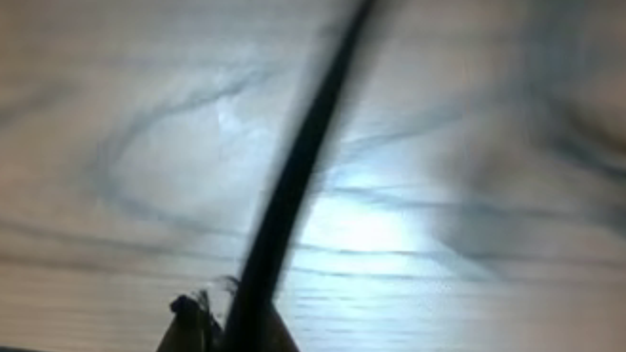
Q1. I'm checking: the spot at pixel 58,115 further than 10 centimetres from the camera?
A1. yes

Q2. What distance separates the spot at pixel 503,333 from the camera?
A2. 26.8 centimetres from the camera.

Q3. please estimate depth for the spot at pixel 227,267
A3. I'd estimate 26.6 centimetres.

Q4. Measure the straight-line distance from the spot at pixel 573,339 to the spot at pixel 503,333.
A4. Just about 2.6 centimetres.

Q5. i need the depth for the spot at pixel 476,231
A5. Estimated at 24.7 centimetres.

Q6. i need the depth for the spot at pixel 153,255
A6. Around 26.6 centimetres.

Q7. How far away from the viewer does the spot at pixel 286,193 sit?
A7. About 24.6 centimetres from the camera.

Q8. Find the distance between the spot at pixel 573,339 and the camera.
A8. 26.6 centimetres or so.

